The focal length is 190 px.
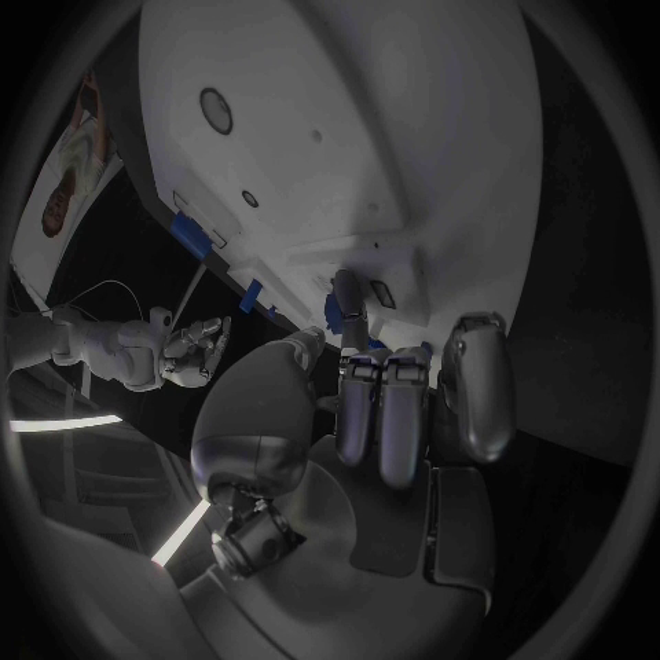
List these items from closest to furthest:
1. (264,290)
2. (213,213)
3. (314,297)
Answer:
1. (213,213)
2. (314,297)
3. (264,290)

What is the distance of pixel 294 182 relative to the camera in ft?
0.25

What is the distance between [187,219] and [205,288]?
113.5 centimetres

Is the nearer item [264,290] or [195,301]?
[264,290]

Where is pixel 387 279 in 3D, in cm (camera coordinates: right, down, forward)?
(3.0, -2.4, 10.2)

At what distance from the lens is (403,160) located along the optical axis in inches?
2.10

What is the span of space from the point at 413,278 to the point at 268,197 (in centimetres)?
8.8

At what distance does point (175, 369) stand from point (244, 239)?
24.7 centimetres

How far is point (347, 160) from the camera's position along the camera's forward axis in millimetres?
56

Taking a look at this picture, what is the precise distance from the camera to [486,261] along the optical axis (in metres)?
0.06

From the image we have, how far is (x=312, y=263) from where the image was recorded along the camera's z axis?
0.445 ft

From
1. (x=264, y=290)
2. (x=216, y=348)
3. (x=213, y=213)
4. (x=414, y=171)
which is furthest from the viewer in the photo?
(x=216, y=348)

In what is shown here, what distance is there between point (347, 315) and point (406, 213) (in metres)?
0.06

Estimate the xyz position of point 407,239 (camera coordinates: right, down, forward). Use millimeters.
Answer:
(36, -36, 83)

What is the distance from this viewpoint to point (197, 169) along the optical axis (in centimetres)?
11.2

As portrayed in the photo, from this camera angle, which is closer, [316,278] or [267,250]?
[316,278]

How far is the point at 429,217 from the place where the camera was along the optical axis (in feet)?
0.22

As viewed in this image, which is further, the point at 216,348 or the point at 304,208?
the point at 216,348

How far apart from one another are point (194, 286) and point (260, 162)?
129.0cm

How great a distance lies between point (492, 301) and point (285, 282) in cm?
21.6

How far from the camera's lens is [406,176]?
0.06m

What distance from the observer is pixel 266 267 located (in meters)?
0.22

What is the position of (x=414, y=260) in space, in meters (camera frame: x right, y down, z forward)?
(0.040, -0.028, 0.084)
